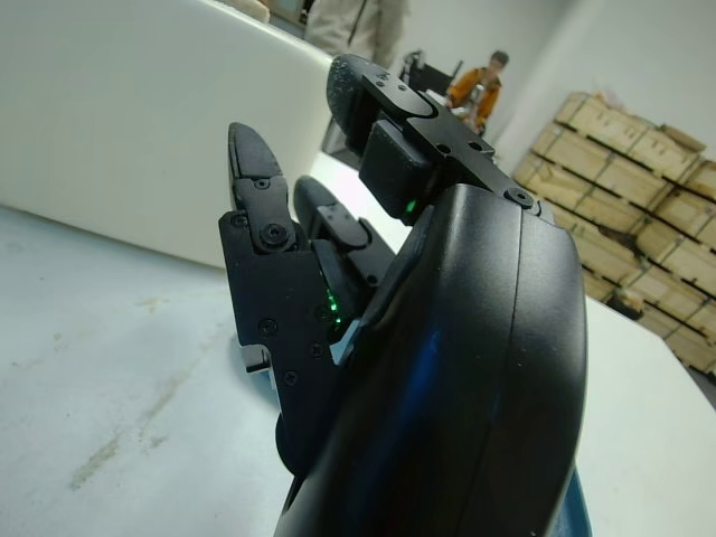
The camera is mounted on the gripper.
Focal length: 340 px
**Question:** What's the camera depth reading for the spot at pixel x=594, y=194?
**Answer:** About 2.45 meters

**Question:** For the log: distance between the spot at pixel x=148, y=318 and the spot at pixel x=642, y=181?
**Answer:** About 3.12 meters

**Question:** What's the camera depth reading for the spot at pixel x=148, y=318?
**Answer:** About 0.19 meters

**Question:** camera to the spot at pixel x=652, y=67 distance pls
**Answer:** About 2.27 meters

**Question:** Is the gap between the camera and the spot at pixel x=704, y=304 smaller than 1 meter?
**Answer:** No

